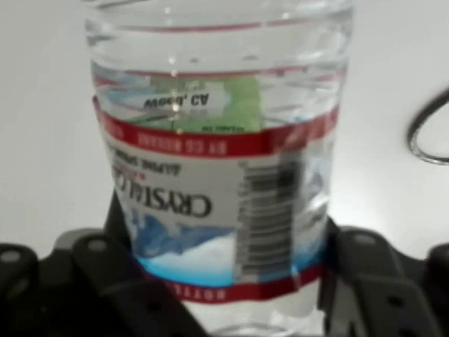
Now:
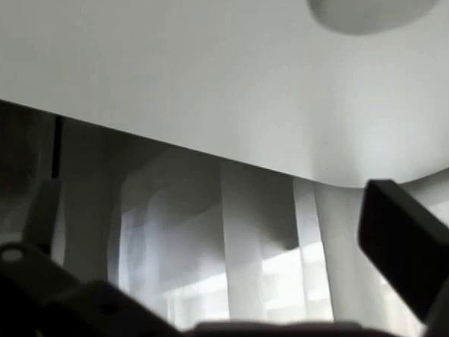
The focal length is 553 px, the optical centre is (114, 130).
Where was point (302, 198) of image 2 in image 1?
hidden
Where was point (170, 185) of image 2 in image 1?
hidden
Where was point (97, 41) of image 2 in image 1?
[34, 193]
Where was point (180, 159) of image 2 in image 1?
hidden
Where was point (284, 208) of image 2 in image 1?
hidden
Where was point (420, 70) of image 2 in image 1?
[368, 191]
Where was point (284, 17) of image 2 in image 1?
hidden
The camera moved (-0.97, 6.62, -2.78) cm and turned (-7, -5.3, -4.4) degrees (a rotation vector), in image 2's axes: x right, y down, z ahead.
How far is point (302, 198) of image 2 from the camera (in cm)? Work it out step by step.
Match in image 1: hidden, so can't triangulate
Estimated depth ≈ 91.6 cm
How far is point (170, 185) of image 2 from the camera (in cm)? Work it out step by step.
Match in image 1: hidden, so can't triangulate
Estimated depth ≈ 131.1 cm
